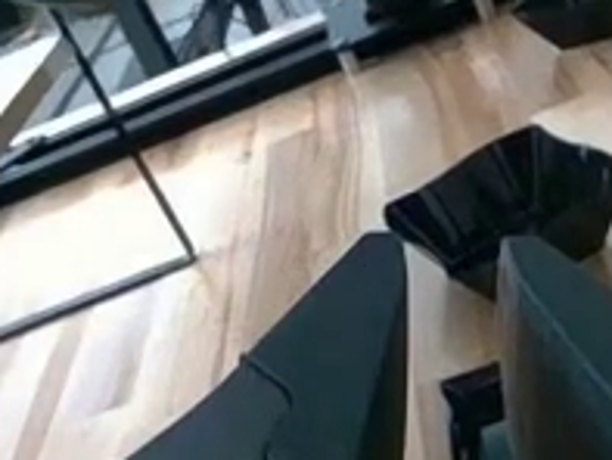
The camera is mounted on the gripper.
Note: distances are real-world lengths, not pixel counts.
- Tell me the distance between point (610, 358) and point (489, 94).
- 53.9 cm
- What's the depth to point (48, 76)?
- 48.5 cm
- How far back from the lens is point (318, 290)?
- 9.1 cm
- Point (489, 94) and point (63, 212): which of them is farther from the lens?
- point (63, 212)
